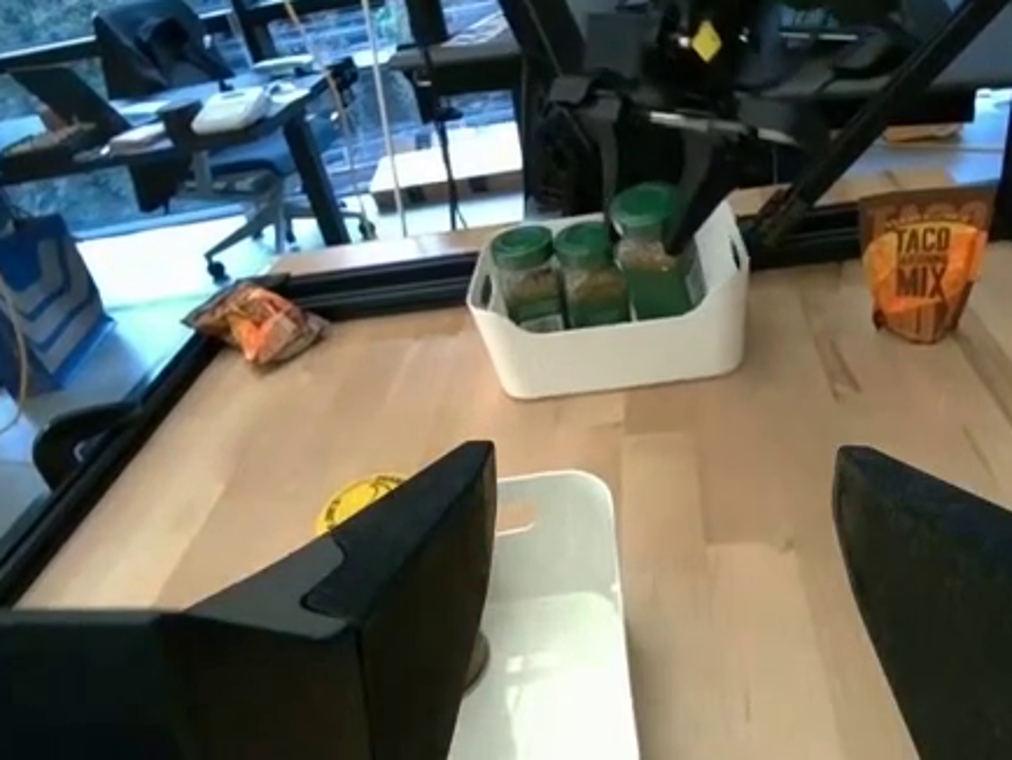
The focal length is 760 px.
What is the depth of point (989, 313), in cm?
55.0
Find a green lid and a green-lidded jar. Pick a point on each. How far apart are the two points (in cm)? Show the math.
Green lid: at (521, 245), depth ~ 52.9 cm
Green-lidded jar: at (595, 285), depth ~ 51.7 cm
Offset across the image ~ 5.9 cm
Depth offset = 52.9 - 51.7 = 1.2 cm
Distance = sqrt(offset across the image**2 + depth offset**2) = sqrt(5.9**2 + 1.2**2) = 6.0 cm
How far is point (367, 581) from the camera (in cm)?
6.5
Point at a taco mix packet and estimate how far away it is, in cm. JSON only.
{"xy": [926, 227], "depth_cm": 49.1}
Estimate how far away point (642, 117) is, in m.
0.49
